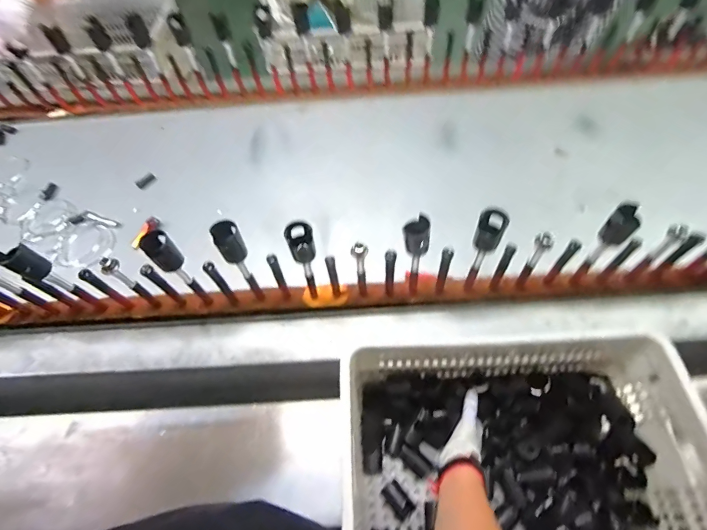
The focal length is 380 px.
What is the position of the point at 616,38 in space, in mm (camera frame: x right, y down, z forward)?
(712, -612, 1021)

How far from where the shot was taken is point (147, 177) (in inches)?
39.56

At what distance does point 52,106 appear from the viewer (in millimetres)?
1216

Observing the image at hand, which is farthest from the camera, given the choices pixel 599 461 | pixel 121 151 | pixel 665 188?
pixel 121 151

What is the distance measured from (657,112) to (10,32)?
1636 mm

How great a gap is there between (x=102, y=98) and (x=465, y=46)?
112.5 centimetres

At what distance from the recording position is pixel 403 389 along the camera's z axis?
0.745 meters

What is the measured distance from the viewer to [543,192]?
927mm

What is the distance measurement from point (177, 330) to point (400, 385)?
462 mm

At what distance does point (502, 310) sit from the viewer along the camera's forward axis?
728mm

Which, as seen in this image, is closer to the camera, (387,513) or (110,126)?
(387,513)

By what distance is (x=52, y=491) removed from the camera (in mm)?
828

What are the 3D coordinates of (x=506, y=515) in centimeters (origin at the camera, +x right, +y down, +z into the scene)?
(29.0, 47.6, 72.1)

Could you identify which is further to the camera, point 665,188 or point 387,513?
point 665,188

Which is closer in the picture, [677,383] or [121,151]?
[677,383]

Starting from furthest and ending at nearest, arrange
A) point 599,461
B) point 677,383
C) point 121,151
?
point 121,151, point 599,461, point 677,383

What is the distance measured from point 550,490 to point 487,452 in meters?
0.123

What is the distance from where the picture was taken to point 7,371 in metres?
0.769

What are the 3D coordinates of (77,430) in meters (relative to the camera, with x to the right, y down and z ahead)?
(-0.626, 0.378, 0.884)

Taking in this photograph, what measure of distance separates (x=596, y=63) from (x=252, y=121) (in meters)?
1.020

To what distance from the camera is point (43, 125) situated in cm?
116.3

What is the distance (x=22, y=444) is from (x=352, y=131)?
3.509ft

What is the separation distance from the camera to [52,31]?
993mm
